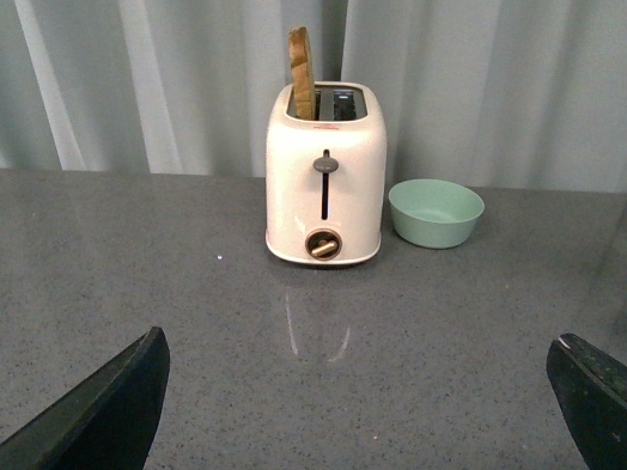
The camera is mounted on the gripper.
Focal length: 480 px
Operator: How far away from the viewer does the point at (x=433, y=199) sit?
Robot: 670 millimetres
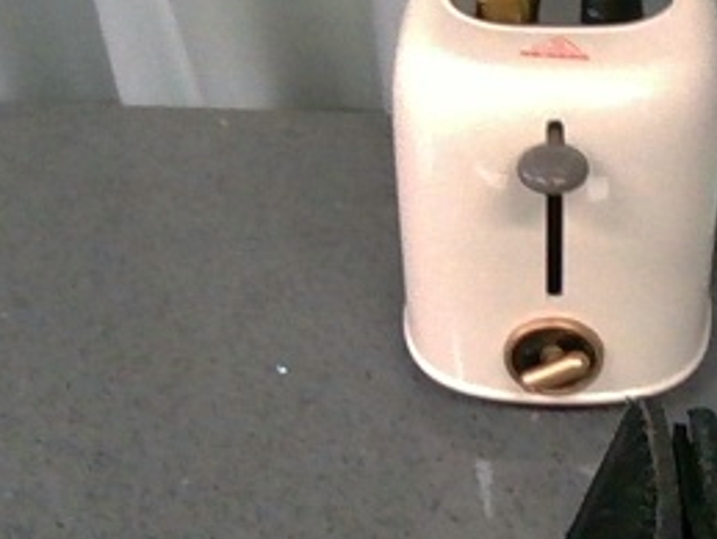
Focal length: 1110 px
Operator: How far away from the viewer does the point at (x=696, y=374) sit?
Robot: 484 millimetres
